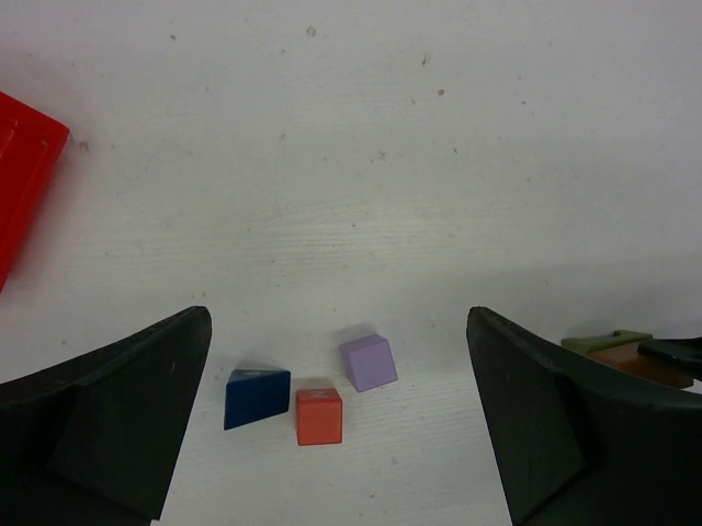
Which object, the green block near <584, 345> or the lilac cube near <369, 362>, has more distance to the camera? The green block
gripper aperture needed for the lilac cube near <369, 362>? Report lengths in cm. About 3.1 centimeters
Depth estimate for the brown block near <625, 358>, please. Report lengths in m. About 0.319 meters
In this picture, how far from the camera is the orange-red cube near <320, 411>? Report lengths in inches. About 11.1 inches
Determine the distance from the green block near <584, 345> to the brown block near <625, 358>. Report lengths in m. About 0.030 meters
